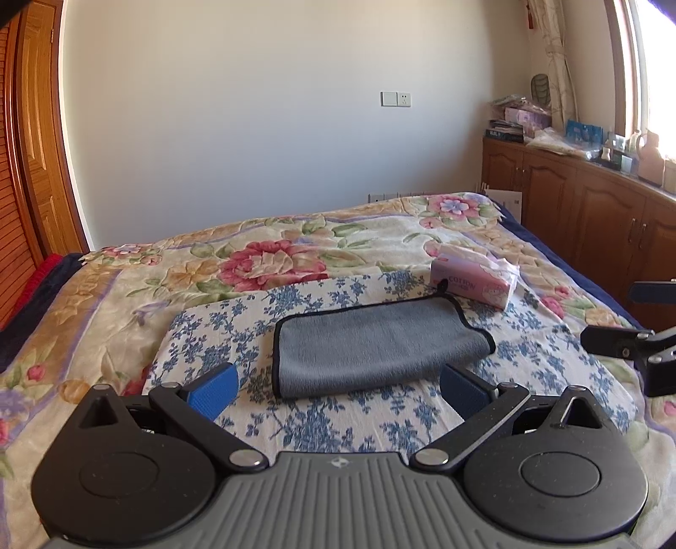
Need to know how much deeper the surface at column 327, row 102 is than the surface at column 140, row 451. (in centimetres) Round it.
139

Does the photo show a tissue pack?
Yes

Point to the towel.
column 376, row 346

